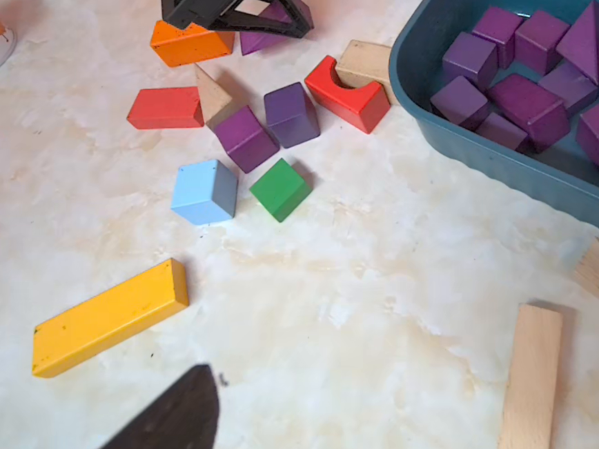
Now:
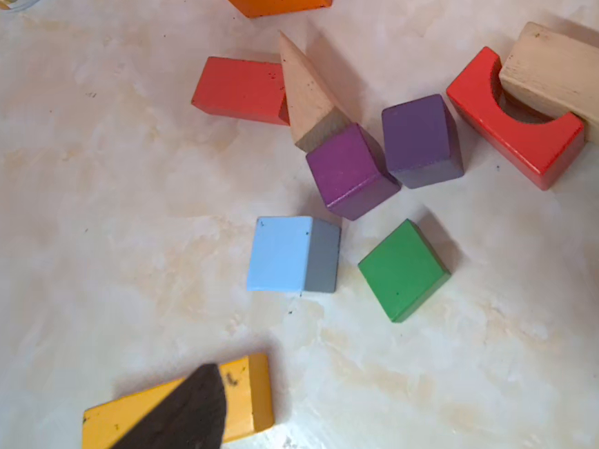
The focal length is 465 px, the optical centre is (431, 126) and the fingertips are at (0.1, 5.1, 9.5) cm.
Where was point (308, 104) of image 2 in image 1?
[214, 99]
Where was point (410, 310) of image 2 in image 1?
[286, 211]
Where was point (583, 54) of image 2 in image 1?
[382, 52]
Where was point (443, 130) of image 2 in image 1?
[302, 101]
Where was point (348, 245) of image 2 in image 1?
[243, 188]
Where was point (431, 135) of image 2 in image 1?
[295, 103]
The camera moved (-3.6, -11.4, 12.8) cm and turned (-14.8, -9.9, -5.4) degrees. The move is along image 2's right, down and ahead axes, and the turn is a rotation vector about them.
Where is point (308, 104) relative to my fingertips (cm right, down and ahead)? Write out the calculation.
In image 1: (214, 99)
Lens distortion: small
Without the rotation = (214, 99) rotated by (14.8, 9.9, 5.4) degrees = (306, -37)
Shift in y = -37 - 104 = -141 px
Pixels from centre = -37 - 126 = -163 px
Depth = (focal length × move down - pixels from centre × move ahead) / shift = (465 × (-11.4) - (-163) × 12.8) / (-141) = (-5301 - (-2086.4)) / (-141) = -3214.6 / (-141) = 22.8 cm
Right of the camera = (x - centre x) × depth / focal length = (308 - 431) × 22.8 / 465 = -6.0 cm
Down from the camera = (y - centre y) × depth / focal length = (104 - 126) × 22.8 / 465 = -1.1 cm
From the fingertips = (right, down, depth) - fingertips = (-6.0, -1.1, 22.8) - (0.1, 5.1, 9.5) = (-6.1, -6.2, 13.3) cm
If I closed now, would that point be between the fingertips? no
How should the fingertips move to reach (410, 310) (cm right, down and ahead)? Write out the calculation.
In image 1: (286, 211)
Lens distortion: small
Without the rotation = (286, 211) rotated by (14.8, 9.9, 5.4) degrees = (370, 79)
Shift in y = 79 - 310 = -231 px
Pixels from centre = 79 - 126 = -47 px
Depth = (focal length × move down - pixels from centre × move ahead) / shift = (465 × (-11.4) - (-47) × 12.8) / (-231) = (-5301 - (-601.6)) / (-231) = -4699.4 / (-231) = 20.3 cm
Right of the camera ≈ -0.9 cm
Down from the camera ≈ 7.5 cm
From the fingertips = (right, down, depth) - fingertips = (-0.9, 7.5, 20.3) - (0.1, 5.1, 9.5) = (-1.0, 2.4, 10.8) cm
If I closed now, would that point be between the fingertips? no
